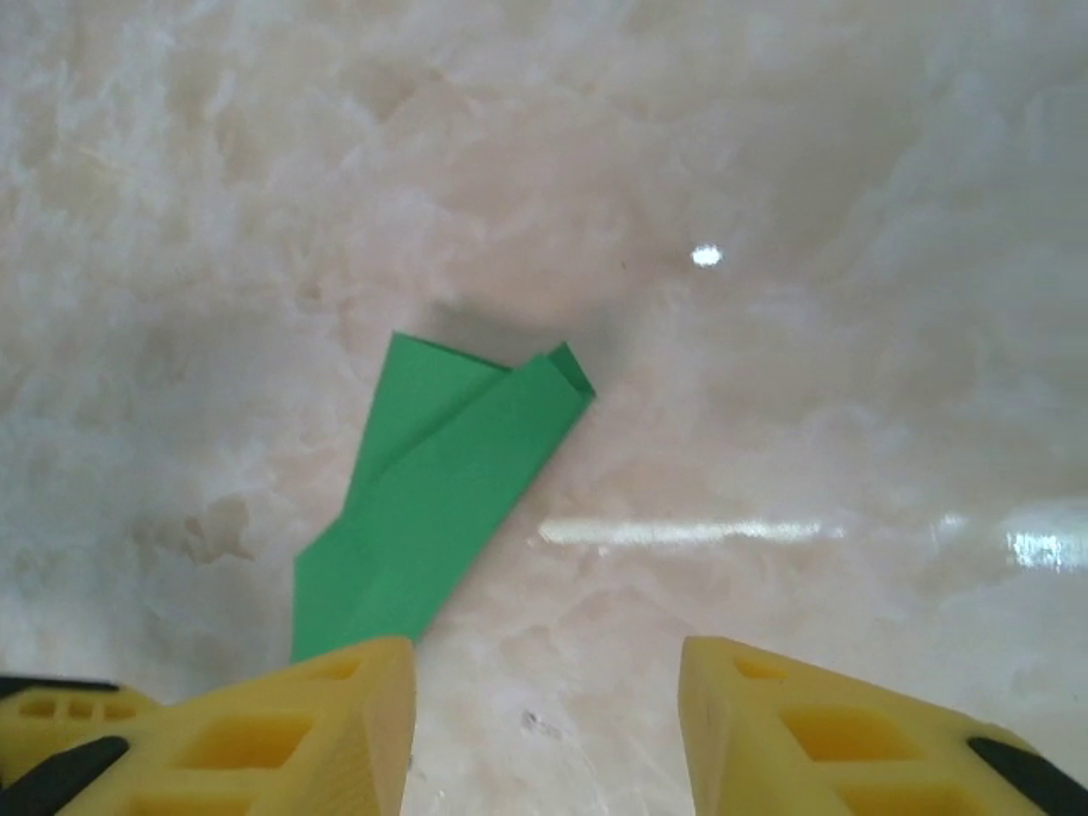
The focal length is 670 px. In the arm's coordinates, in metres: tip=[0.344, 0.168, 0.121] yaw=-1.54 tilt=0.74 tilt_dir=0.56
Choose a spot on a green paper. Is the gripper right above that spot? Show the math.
Green paper: pixel (463, 432)
Spot straight below the gripper: (709, 596)
Error right in the image: about -0.066 m
Error up in the image: about 0.048 m
Image right, in the arm's axes = (cos(yaw), sin(yaw)) = (cos(-1.54), sin(-1.54)) = (0.031, -1.000)
Image up, in the arm's axes = (-sin(yaw), cos(yaw)) = (1.000, 0.031)
Move = error right * image right + error up * image up = -0.066 * (0.031, -1.000) + 0.048 * (1.000, 0.031) = (0.046, 0.067) m
New position = tip + move = (0.344, 0.168) + (0.046, 0.067) = (0.390, 0.235) m
Distance to move = sqrt(0.046^2 + 0.067^2) = 0.081 m
Lined up (within 0.02 m)? 0.081 >= 0.02, so no
